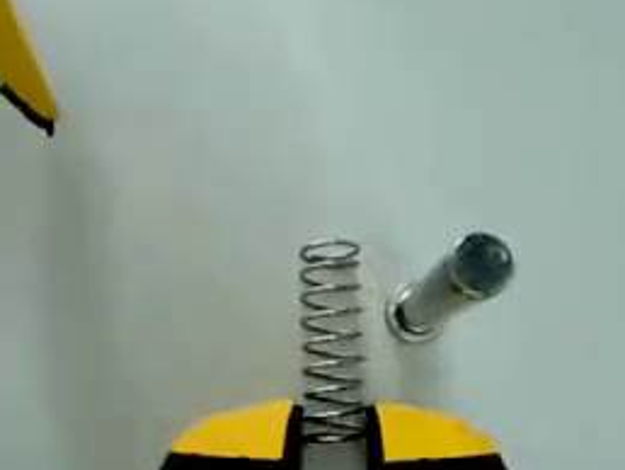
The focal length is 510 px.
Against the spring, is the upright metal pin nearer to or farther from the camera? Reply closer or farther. closer
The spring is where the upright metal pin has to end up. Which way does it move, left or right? left
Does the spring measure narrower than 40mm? yes
